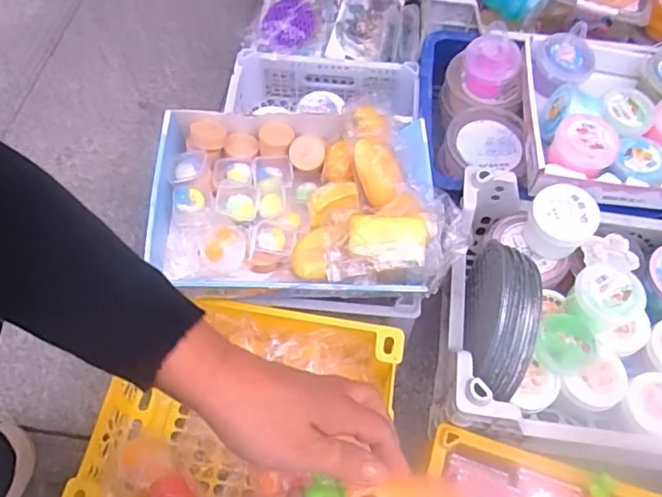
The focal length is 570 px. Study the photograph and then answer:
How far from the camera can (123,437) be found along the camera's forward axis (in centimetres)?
60.4

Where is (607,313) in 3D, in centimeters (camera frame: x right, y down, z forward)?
(27.9, 6.5, 56.7)

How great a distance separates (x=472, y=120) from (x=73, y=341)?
564 mm

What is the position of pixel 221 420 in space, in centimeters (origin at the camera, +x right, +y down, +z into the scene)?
(-5.7, 9.0, 29.6)

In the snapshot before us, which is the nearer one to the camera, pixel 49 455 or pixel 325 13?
pixel 49 455

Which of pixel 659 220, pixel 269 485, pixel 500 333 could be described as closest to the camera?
pixel 500 333

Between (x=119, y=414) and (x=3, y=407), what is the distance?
159 mm

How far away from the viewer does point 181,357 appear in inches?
11.52

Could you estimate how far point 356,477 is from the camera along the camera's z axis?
31.9 cm

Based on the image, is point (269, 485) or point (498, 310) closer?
point (498, 310)

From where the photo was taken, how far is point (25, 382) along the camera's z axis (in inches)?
26.14

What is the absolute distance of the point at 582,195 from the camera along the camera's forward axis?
61.5 centimetres

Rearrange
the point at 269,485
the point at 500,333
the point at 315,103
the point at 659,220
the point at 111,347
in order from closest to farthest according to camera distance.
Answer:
the point at 111,347 < the point at 500,333 < the point at 269,485 < the point at 659,220 < the point at 315,103

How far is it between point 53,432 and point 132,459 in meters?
0.125

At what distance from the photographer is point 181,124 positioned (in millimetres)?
686

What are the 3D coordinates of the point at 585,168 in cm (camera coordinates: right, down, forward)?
(27.7, -8.7, 61.1)

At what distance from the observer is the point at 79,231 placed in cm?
32.0

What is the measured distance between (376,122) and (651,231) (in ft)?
1.162

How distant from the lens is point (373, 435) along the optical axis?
13.55 inches

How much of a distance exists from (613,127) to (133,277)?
56.0cm

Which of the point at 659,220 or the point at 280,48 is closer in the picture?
the point at 659,220

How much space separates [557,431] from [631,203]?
0.283m

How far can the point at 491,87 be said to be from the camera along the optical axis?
0.734 meters
